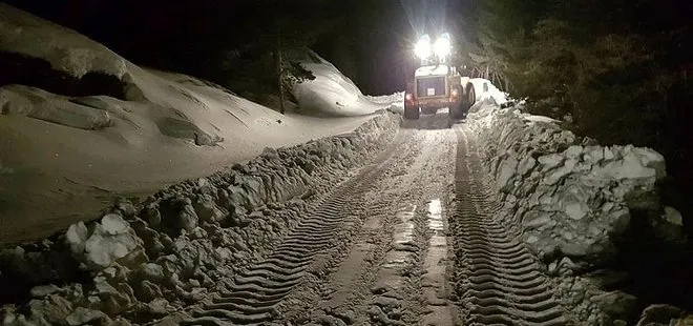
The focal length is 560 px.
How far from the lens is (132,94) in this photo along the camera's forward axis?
14.8 m

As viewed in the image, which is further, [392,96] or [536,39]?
[392,96]

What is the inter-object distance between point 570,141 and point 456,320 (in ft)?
22.5

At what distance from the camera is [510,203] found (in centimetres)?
859

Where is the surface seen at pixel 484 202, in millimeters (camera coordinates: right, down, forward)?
(2282, 651, 9227)

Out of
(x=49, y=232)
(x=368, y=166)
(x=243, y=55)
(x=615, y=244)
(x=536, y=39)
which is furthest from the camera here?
(x=243, y=55)

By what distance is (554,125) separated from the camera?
43.9 feet

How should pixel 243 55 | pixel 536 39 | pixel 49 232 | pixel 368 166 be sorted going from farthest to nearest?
pixel 243 55 > pixel 536 39 > pixel 368 166 > pixel 49 232

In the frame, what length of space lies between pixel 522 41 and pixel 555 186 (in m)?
10.8

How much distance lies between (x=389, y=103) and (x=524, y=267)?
96.1 feet

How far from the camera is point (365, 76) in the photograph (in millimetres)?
55969

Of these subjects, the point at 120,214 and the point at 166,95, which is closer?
the point at 120,214

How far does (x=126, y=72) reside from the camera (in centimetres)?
1498

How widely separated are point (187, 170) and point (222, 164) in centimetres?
104

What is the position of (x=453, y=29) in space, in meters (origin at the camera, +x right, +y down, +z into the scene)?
(10.83, -13.50, 56.75)

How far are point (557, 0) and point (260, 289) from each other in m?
12.7

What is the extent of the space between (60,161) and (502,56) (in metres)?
15.6

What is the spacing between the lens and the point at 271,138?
17141 millimetres

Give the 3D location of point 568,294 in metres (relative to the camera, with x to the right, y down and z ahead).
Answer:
(2.17, 1.29, 5.46)

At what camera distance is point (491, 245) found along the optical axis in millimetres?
7219

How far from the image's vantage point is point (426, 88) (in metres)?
22.2

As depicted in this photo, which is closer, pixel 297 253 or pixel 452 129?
pixel 297 253

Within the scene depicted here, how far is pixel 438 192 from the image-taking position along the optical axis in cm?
1005
